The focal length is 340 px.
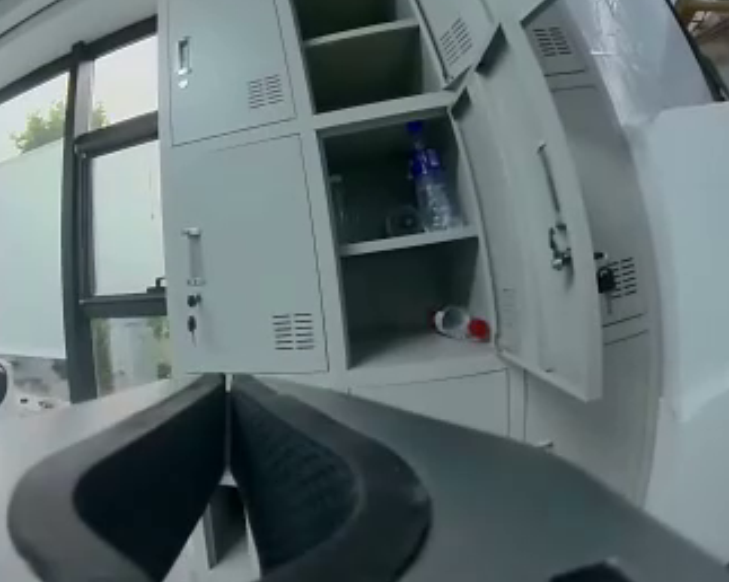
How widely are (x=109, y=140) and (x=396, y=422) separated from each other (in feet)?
5.775

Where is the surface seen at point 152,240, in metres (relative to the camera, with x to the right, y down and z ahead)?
(-0.902, -0.192, 1.274)

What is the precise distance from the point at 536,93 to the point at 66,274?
1.781 meters

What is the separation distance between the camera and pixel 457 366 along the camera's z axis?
1.991ft

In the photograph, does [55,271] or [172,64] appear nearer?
[172,64]

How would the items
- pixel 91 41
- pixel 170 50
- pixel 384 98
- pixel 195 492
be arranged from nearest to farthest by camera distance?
pixel 195 492
pixel 170 50
pixel 384 98
pixel 91 41

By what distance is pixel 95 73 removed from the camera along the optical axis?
1213mm

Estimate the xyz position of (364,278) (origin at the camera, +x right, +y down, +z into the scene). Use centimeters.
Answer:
(0.1, -3.4, 100.3)

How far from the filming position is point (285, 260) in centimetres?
58.2

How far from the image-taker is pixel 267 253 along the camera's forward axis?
1.902ft

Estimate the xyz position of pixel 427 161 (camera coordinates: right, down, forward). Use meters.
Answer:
(0.133, -0.244, 0.665)

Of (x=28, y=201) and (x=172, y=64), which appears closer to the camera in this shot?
(x=172, y=64)

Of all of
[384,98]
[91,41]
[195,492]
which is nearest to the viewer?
[195,492]

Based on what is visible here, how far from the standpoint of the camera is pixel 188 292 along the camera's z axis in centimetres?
57.5

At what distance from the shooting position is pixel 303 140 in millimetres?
571

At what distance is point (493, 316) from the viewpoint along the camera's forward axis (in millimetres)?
607

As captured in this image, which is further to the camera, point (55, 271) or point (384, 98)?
point (55, 271)

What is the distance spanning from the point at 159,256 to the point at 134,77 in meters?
0.993

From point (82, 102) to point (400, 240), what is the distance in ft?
5.906

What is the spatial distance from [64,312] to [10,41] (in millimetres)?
1650

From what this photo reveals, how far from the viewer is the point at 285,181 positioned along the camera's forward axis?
573 mm

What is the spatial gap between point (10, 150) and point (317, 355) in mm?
2309

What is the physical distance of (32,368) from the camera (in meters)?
1.313
